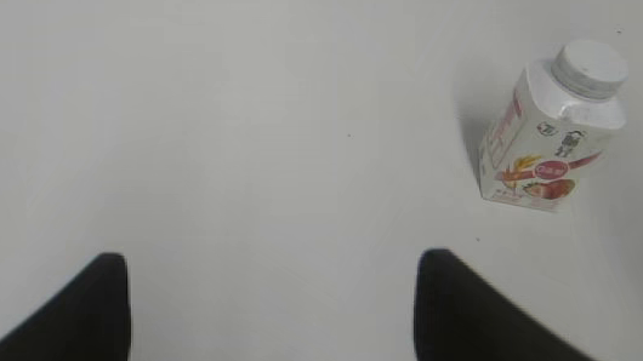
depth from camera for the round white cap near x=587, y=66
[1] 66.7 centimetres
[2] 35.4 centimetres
2
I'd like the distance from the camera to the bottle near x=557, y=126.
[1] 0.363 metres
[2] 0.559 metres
1
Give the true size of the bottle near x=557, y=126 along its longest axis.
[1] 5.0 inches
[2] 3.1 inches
1
